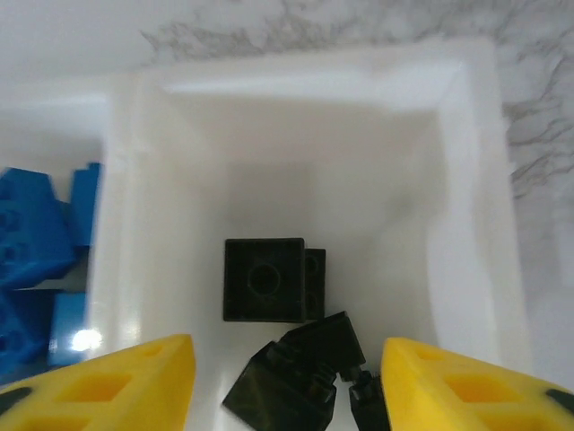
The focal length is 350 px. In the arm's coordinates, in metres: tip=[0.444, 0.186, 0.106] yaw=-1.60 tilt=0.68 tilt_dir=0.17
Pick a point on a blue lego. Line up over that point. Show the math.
Blue lego: at (27, 310)
Where the gripper would land: (311, 336)
Offset right in the image ≈ -0.130 m
Offset up in the image ≈ 0.009 m
Image right, in the arm's axes = (cos(yaw), sin(yaw)) = (cos(-1.60), sin(-1.60)) = (-0.029, -1.000)
Image up, in the arm's axes = (-sin(yaw), cos(yaw)) = (1.000, -0.029)
Move = offset right × image right + offset up × image up = -0.130 × (-0.029, -1.000) + 0.009 × (1.000, -0.029) = (0.013, 0.130) m
Target = tip + move = (0.444, 0.186) + (0.013, 0.130) = (0.457, 0.316) m
Distance to move = √(0.013² + 0.130²) = 0.131 m
Lined up to begin with (within 0.02 m)? 0.131 ≥ 0.02, so no
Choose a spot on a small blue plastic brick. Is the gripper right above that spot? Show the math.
Small blue plastic brick: at (37, 250)
Where the gripper would land: (311, 336)
Offset right in the image ≈ -0.117 m
Offset up in the image ≈ 0.035 m
Image right, in the arm's axes = (cos(yaw), sin(yaw)) = (cos(-1.60), sin(-1.60)) = (-0.029, -1.000)
Image up, in the arm's axes = (-sin(yaw), cos(yaw)) = (1.000, -0.029)
Move = offset right × image right + offset up × image up = -0.117 × (-0.029, -1.000) + 0.035 × (1.000, -0.029) = (0.038, 0.116) m
Target = tip + move = (0.444, 0.186) + (0.038, 0.116) = (0.482, 0.302) m
Distance to move = √(0.038² + 0.116²) = 0.122 m
Lined up (within 0.02 m)? 0.122 ≥ 0.02, so no
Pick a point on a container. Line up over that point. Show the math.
Container: at (368, 153)
Where the gripper would land: (311, 336)
Offset right in the image ≈ 0.029 m
Offset up in the image ≈ 0.086 m
Image right, in the arm's axes = (cos(yaw), sin(yaw)) = (cos(-1.60), sin(-1.60)) = (-0.029, -1.000)
Image up, in the arm's axes = (-sin(yaw), cos(yaw)) = (1.000, -0.029)
Move = offset right × image right + offset up × image up = 0.029 × (-0.029, -1.000) + 0.086 × (1.000, -0.029) = (0.085, -0.031) m
Target = tip + move = (0.444, 0.186) + (0.085, -0.031) = (0.529, 0.155) m
Distance to move = √(0.085² + (-0.031)²) = 0.090 m
Lined up to begin with (within 0.02 m)? 0.090 ≥ 0.02, so no
